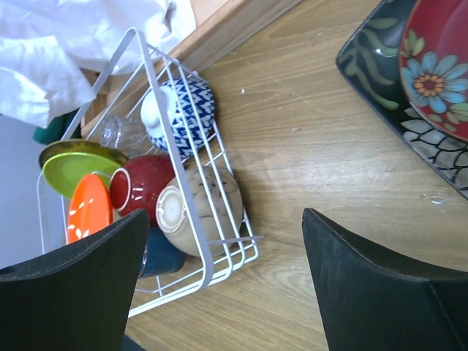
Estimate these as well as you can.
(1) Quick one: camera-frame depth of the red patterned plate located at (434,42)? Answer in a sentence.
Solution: That's 0.215 meters.
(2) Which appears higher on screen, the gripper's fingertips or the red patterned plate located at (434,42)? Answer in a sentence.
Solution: In the image, the red patterned plate located at (434,42) appears higher than the gripper's fingertips.
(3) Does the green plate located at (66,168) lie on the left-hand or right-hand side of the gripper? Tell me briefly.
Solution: Left!
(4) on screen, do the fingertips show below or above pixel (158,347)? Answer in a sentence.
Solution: In the picture, the fingertips are above pixel (158,347).
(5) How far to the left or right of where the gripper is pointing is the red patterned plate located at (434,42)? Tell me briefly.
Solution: Estimate: 0.158 meters right.
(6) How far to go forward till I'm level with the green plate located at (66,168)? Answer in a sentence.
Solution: I'd say 0.233 meters.
